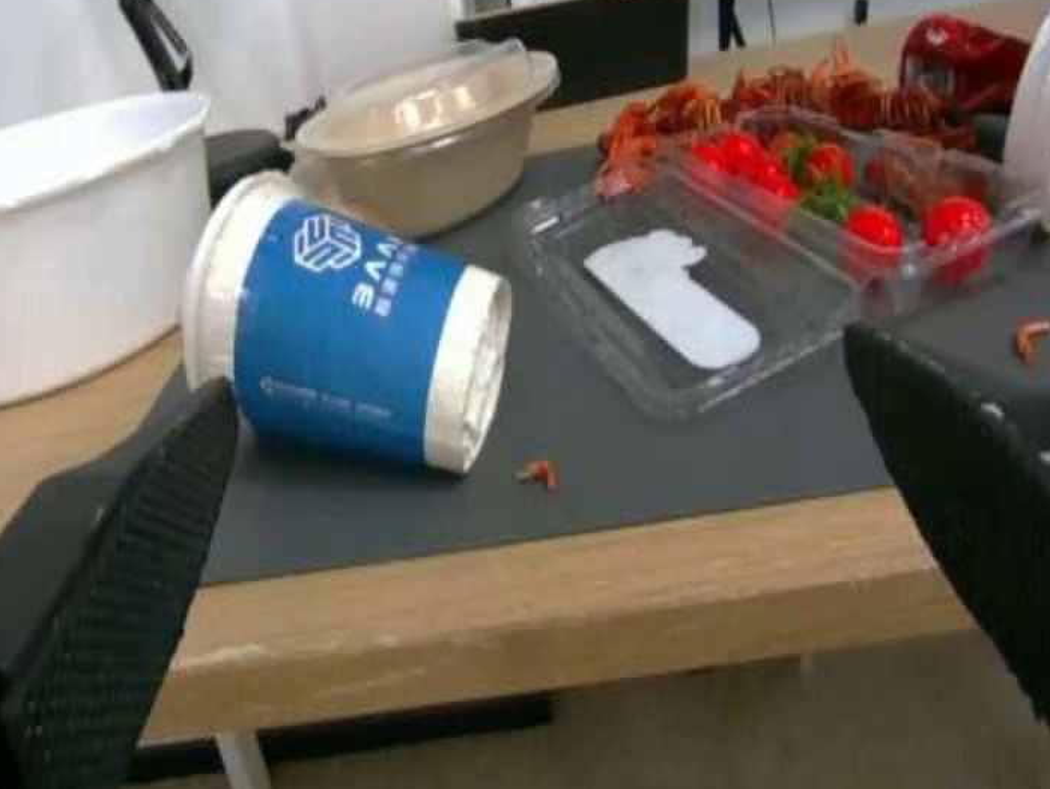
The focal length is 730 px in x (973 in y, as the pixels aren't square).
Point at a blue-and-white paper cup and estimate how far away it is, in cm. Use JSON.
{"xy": [357, 335], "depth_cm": 28.1}
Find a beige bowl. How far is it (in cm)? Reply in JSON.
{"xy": [430, 140], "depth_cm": 44.8}
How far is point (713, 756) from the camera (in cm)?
105.1
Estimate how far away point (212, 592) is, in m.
0.27
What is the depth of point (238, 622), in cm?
25.2
